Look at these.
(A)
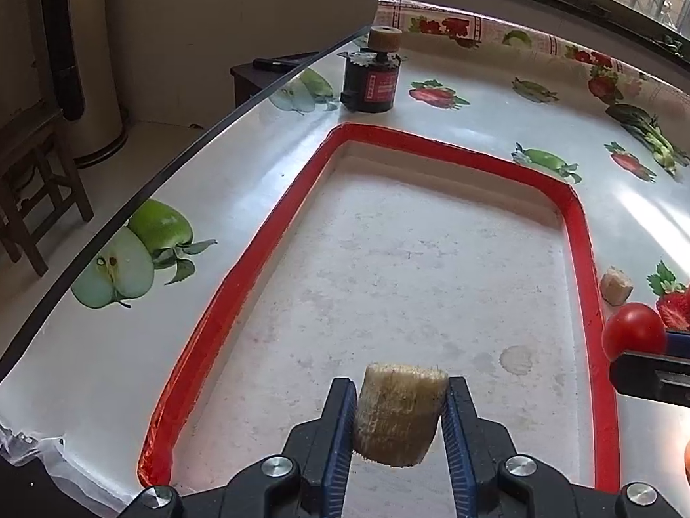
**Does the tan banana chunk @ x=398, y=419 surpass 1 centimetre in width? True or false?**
True.

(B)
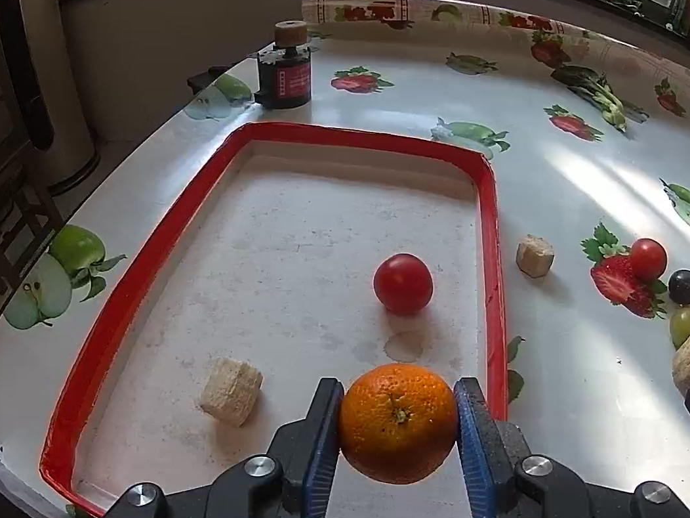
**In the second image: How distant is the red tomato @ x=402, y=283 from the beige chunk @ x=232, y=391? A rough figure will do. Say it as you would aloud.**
Ten centimetres.

